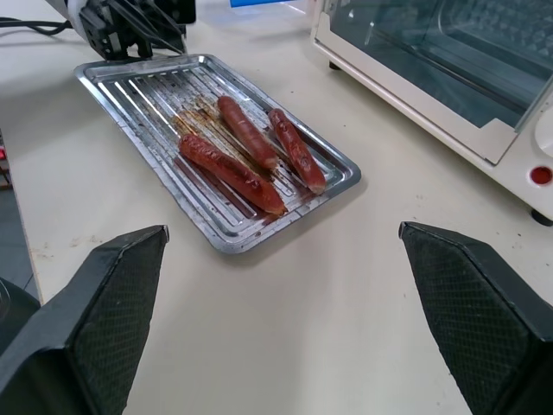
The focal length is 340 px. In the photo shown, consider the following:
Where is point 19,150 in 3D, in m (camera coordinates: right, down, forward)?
(-0.216, -0.048, 0.288)

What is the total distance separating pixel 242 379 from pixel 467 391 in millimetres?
133

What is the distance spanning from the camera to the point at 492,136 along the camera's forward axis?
11.36 inches

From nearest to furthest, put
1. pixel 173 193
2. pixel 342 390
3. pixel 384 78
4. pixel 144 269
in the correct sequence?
pixel 144 269 < pixel 342 390 < pixel 173 193 < pixel 384 78

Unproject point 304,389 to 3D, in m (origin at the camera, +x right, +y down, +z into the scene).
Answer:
(0.017, 0.096, 0.177)

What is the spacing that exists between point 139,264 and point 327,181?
22.1cm

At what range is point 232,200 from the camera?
25.5 centimetres

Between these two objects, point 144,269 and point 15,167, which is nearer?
point 144,269

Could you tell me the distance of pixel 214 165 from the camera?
0.256 m

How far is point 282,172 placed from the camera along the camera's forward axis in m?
0.289

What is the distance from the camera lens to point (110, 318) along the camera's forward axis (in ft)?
0.216

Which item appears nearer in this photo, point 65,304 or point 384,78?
point 65,304

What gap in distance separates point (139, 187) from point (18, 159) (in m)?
0.108

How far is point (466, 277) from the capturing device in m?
0.072

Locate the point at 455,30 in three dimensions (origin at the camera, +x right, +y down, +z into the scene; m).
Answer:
(0.220, -0.212, 0.404)

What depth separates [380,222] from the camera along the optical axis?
267mm

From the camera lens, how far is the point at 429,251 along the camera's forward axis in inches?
3.46

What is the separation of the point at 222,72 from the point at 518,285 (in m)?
0.372

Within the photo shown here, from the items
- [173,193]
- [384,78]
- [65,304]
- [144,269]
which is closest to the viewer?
[65,304]

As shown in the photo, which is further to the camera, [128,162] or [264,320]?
[128,162]

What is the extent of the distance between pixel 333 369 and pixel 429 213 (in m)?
0.162

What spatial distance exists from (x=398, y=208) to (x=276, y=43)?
0.338m

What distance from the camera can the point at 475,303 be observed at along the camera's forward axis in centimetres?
6.9
